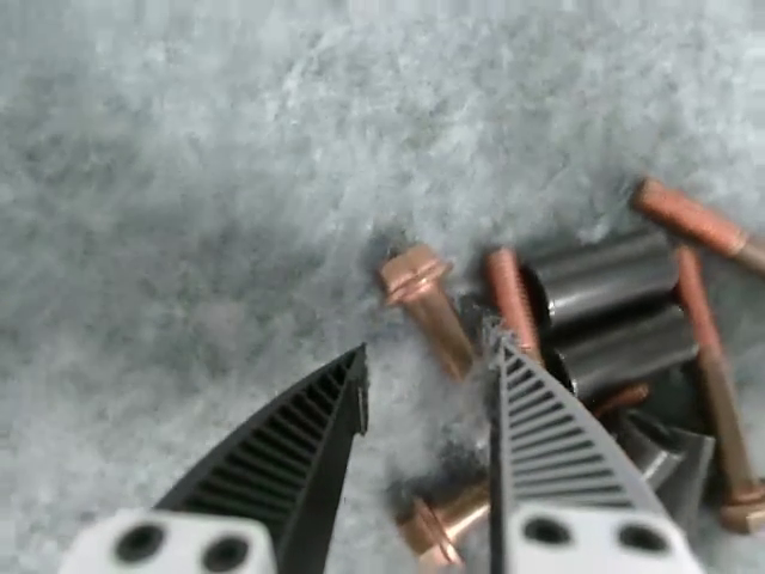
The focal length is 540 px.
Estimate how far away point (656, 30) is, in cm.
16.3
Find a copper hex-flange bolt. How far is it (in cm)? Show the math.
Position in the image: (410, 275)
Edges: (395, 257), (470, 342)
Size in the image = sqrt((470 - 395)^2 + (342 - 257)^2) = 113 px
Actual size: about 3.1 cm
Distance from the camera = focal length * actual size / size in the image = 540 * 3.1 / 113 = 14.8 cm
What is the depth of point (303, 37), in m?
0.152
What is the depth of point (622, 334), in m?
0.143
